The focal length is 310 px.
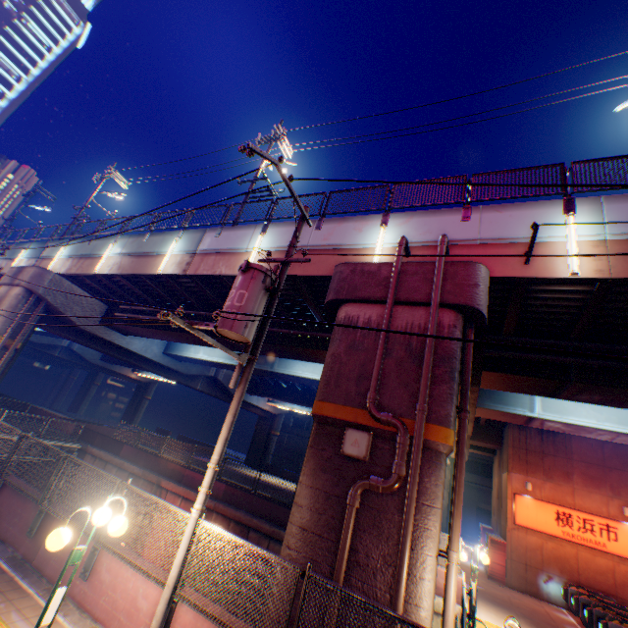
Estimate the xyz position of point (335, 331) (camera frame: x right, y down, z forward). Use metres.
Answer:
(0.59, 0.48, 8.72)

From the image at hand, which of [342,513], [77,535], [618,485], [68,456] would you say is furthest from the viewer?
[618,485]

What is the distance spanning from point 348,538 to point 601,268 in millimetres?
8382

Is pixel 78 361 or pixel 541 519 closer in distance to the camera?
pixel 541 519

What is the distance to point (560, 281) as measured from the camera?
7895 millimetres

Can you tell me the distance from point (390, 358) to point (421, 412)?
1.52 meters

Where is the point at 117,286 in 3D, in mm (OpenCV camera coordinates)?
(-11210, -1593, 17891)

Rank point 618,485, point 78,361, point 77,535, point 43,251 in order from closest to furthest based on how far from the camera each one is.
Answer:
point 77,535, point 618,485, point 43,251, point 78,361

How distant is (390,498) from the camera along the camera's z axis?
20.9ft

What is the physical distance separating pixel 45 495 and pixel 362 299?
923cm

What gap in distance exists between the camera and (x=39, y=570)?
6.90 metres

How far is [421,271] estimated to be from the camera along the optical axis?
838 centimetres

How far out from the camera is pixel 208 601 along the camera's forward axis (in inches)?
205

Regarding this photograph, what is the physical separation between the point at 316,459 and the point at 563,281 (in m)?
7.51

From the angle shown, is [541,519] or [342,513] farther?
[541,519]

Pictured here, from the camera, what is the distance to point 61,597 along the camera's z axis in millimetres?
4664

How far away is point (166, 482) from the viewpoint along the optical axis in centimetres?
1861

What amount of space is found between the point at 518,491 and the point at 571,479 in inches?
115

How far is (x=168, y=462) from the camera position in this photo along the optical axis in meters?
19.6

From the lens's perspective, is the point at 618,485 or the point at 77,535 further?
the point at 618,485

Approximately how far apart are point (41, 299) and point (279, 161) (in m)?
18.6

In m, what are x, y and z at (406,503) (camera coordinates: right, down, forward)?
(1.75, 3.59, 5.94)

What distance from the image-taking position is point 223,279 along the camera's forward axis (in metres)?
13.1
